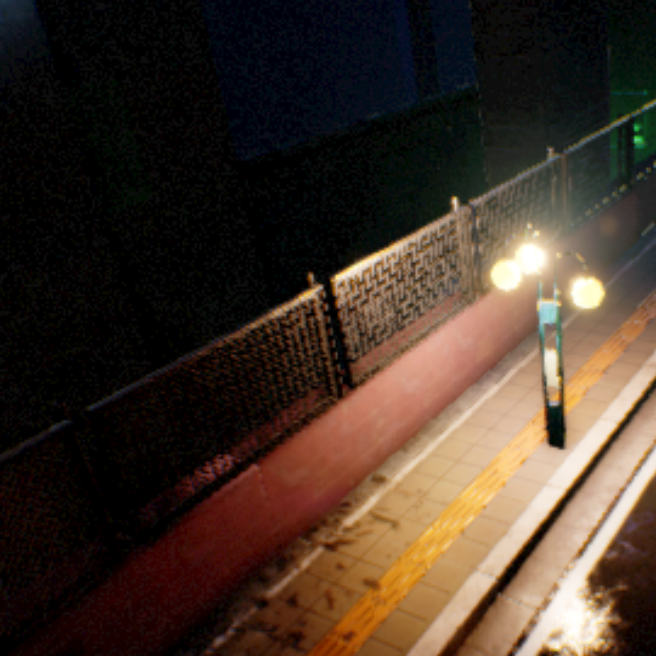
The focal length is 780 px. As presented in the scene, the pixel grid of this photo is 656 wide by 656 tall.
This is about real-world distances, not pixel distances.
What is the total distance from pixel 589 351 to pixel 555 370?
2506 millimetres

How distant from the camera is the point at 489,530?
7.01 meters

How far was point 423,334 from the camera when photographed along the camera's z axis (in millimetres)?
8551

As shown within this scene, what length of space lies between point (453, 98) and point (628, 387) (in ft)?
80.0

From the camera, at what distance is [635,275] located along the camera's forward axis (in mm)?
11887

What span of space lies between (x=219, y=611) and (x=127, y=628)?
872 millimetres

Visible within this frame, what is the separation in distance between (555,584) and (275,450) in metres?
2.76

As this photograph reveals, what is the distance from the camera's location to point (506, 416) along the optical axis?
8.78 meters

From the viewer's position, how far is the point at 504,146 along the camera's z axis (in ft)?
46.8

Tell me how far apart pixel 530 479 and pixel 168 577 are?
352cm

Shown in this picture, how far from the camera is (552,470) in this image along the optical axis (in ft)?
25.1

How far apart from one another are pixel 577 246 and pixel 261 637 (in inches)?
295

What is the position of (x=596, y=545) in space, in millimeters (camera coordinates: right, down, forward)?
(2526, 2043, 6806)

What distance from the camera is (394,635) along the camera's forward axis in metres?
6.12

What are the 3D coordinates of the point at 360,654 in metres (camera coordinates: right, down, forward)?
(0.30, 2.58, 6.02)

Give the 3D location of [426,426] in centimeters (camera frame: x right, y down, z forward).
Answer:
(120, 116, 886)

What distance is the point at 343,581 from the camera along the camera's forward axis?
6831 mm

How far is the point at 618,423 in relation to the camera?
26.9ft
